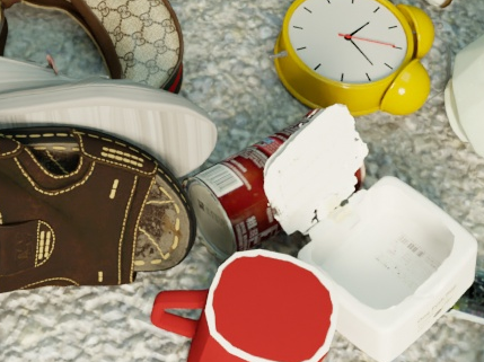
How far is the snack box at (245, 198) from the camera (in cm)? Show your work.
Edge pixels: (197, 228), (361, 139)
Physical size ~ 13.8 cm
Size in pixels = sqrt((361 - 197)**2 + (228 - 139)**2) = 187 px
Focal length ~ 1040 px
Depth = focal length * physical size / size in pixels = 1040 * 13.8 / 187 = 76.7 cm
